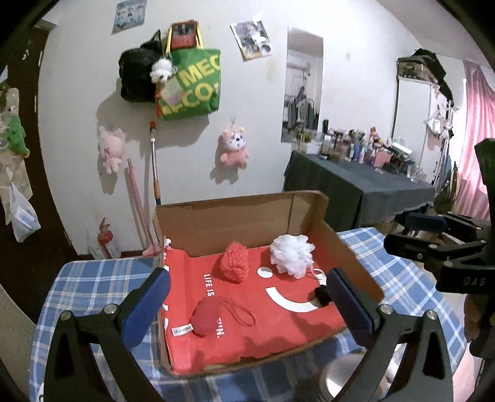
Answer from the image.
Set the gripper width for the red pouf at pixel <234, 267>: how wide is it (metres)? Tell me briefly.
Answer:
I'd say 0.055 m.
